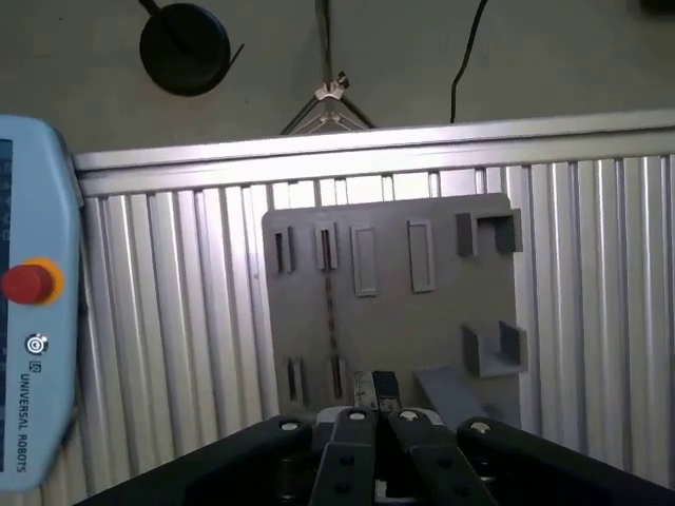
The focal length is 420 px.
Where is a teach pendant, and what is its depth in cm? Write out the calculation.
Pixel: (31, 315)
Opposite edges: (41, 121), (41, 482)
Size in pixels = 482 - 121 = 361 px
Real size: about 28.3 cm
Depth = focal length * real size / size in pixels = 420 * 28.3 / 361 = 32.9 cm
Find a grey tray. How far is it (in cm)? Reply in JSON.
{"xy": [443, 307], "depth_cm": 34.9}
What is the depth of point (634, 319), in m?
0.360
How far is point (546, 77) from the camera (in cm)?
114.1
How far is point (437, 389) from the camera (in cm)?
30.5
